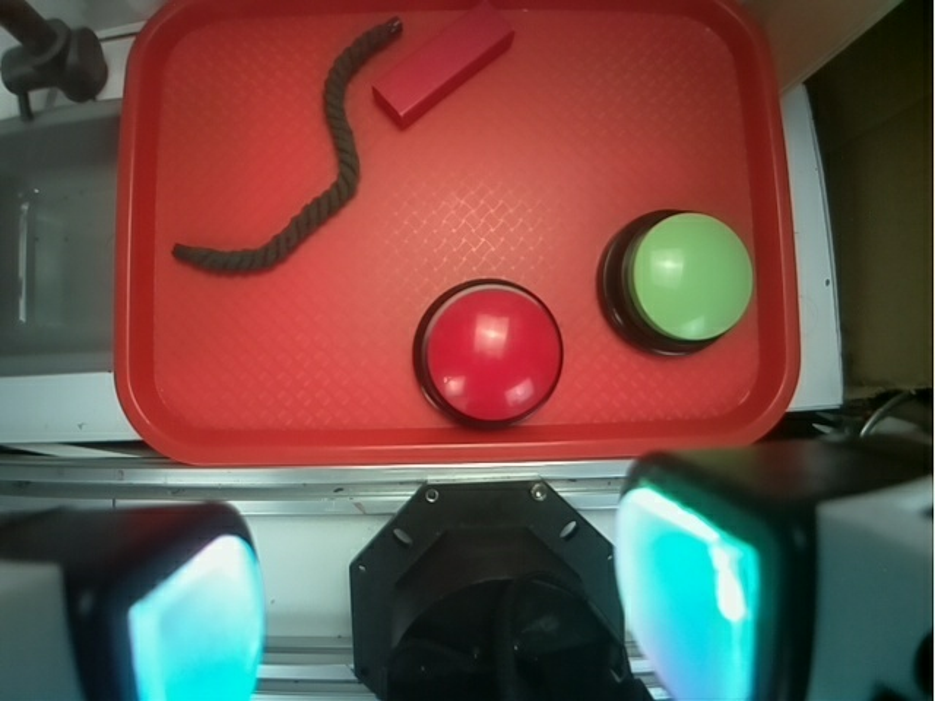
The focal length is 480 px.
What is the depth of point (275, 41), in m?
0.30
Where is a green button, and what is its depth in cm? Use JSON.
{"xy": [687, 275], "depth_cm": 26.2}
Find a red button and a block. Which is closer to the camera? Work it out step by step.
Red button: at (487, 351), depth ~ 26.3 cm
Block: at (441, 63), depth ~ 29.0 cm
Depths: 26.3 < 29.0
Closer: red button
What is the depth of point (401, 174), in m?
0.30
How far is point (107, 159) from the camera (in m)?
0.29
